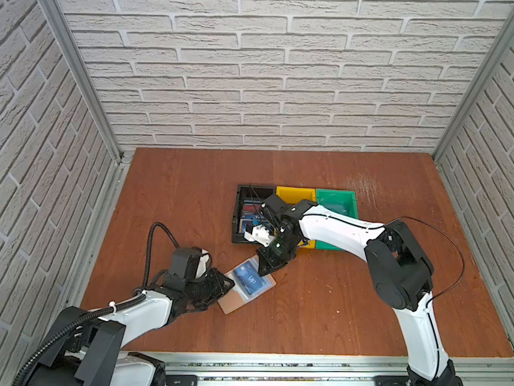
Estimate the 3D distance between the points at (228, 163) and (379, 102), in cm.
56.3
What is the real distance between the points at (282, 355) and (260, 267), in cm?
21.7
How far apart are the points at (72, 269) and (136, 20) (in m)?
0.732
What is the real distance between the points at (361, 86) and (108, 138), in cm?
87.6
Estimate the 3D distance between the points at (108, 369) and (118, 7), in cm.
85.7
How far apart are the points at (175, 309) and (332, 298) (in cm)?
43.9
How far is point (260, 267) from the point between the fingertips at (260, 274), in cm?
2.8
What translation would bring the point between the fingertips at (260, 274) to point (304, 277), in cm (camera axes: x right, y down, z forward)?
12.4, 1.5, 2.8
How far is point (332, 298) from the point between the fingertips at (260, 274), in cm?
20.5
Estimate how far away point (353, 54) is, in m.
0.991
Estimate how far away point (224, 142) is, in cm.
125.0
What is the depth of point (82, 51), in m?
0.970
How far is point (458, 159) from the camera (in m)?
1.177
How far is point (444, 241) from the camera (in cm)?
102.8
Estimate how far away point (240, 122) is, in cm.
118.2
